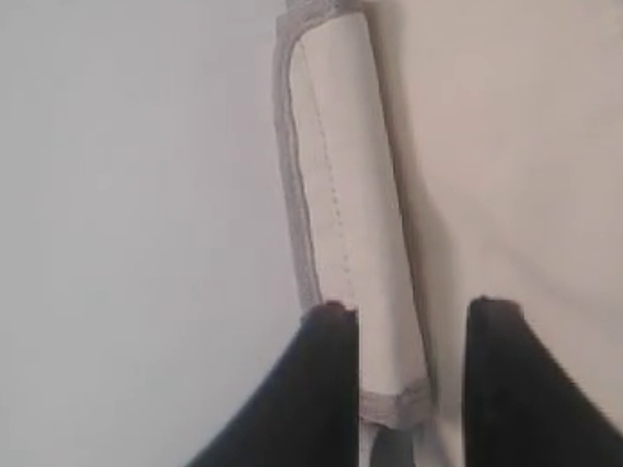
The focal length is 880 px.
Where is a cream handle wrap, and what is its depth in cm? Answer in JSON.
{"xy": [347, 182], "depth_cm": 25.5}
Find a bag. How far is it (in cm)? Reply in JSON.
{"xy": [543, 128], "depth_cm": 23.5}
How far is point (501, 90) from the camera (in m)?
0.243
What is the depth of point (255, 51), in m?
0.288
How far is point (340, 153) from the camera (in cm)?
25.5
